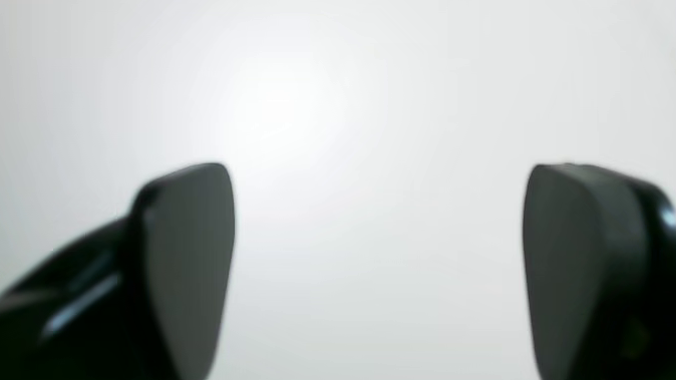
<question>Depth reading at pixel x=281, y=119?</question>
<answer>21.3 cm.</answer>
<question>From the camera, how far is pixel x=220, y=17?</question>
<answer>21.9 cm.</answer>
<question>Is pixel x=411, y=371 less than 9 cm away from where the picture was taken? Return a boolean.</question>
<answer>False</answer>
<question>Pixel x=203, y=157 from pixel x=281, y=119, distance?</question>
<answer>3.4 cm.</answer>
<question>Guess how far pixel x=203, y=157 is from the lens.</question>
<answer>19.7 cm.</answer>
